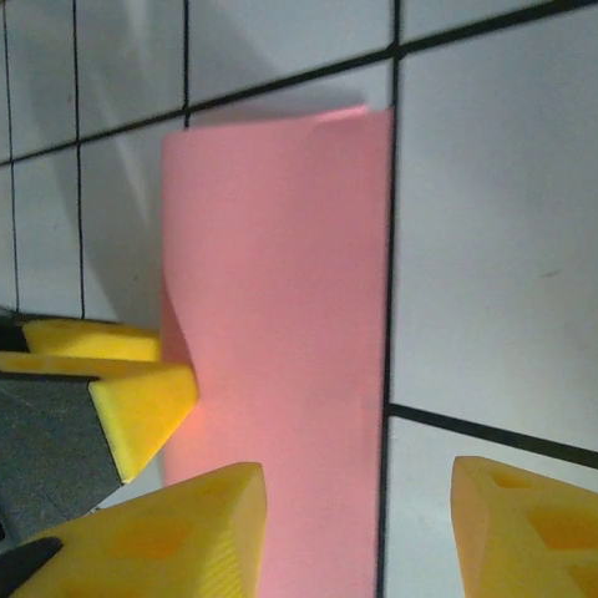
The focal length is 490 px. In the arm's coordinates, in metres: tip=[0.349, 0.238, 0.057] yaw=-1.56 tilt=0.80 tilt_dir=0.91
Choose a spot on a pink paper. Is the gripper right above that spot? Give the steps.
Pink paper: pixel (274, 212)
Spot straight below the gripper: (466, 433)
Offset right in the image: about -0.066 m
Offset up in the image: about 0.067 m
Image right, in the arm's axes = (cos(yaw), sin(yaw)) = (cos(-1.56), sin(-1.56)) = (0.011, -1.000)
Image up, in the arm's axes = (-sin(yaw), cos(yaw)) = (1.000, 0.011)
Move = offset right * image right + offset up * image up = -0.066 * (0.011, -1.000) + 0.067 * (1.000, 0.011) = (0.066, 0.067) m
Target = tip + move = (0.349, 0.238) + (0.066, 0.067) = (0.415, 0.305) m
Length of the move = sqrt(0.066^2 + 0.067^2) = 0.094 m
Lined up (within 0.02 m)? 0.094 >= 0.02, so no
